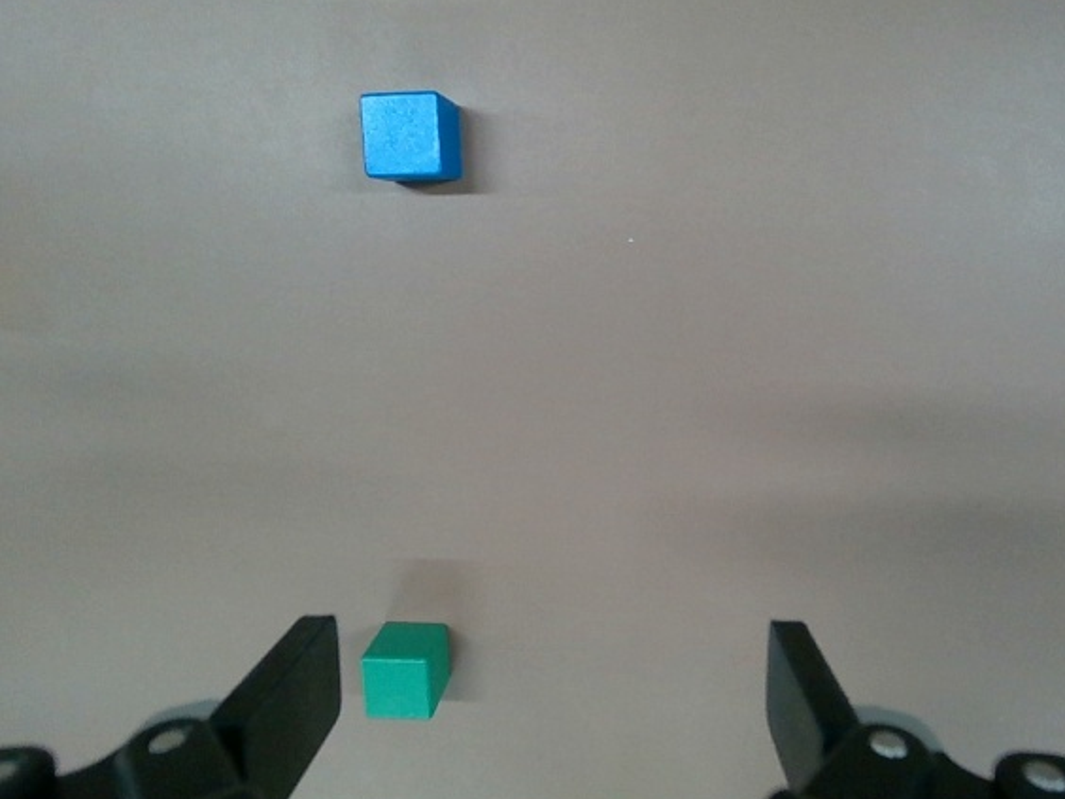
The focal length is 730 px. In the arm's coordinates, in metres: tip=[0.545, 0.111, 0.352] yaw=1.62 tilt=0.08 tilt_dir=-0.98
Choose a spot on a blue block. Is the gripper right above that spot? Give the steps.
Blue block: pixel (408, 129)
Where the gripper would land: (624, 378)
Error right in the image ≈ -0.128 m
Error up in the image ≈ 0.163 m
Image right, in the arm's axes = (cos(yaw), sin(yaw)) = (cos(1.62), sin(1.62)) = (-0.049, 0.999)
Image up, in the arm's axes = (-sin(yaw), cos(yaw)) = (-0.999, -0.049)
Move = error right · image right + error up · image up = -0.128 · (-0.049, 0.999) + 0.163 · (-0.999, -0.049) = (-0.157, -0.136) m
New position = tip + move = (0.545, 0.111) + (-0.157, -0.136) = (0.388, -0.025) m
Length of the move = √((-0.157)² + (-0.136)²) = 0.208 m
Lined up (within 0.02 m)? 0.208 ≥ 0.02, so no
